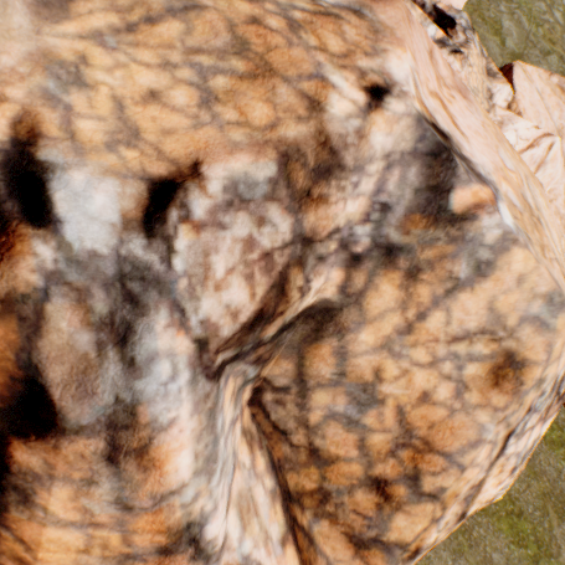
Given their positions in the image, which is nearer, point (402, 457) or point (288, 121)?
point (288, 121)

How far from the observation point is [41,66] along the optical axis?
2.66m

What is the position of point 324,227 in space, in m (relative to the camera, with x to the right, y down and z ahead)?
(0.36, -0.47, 3.41)

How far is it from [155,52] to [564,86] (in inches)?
756

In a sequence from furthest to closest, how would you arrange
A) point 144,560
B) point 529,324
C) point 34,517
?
point 529,324 > point 144,560 > point 34,517

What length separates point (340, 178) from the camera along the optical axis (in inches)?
128

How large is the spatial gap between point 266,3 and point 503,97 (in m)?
8.97

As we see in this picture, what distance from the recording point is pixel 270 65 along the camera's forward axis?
302 cm

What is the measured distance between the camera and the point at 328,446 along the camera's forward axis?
4242 millimetres

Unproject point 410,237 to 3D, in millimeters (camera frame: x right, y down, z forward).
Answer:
(1175, -417, 3668)

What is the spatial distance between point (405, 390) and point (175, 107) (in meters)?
3.33

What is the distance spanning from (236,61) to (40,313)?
225 centimetres

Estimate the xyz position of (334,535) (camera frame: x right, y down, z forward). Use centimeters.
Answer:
(56, 272, 438)

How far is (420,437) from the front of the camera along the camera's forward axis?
4.19 metres

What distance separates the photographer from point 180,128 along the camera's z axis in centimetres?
275

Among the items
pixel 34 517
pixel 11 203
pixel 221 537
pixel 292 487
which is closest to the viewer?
pixel 11 203

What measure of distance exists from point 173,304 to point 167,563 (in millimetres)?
2114

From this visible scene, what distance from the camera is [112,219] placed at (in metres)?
2.47

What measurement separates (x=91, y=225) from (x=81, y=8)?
181 centimetres

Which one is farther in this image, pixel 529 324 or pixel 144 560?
pixel 529 324

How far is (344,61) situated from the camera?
324cm

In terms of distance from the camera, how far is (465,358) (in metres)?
4.05
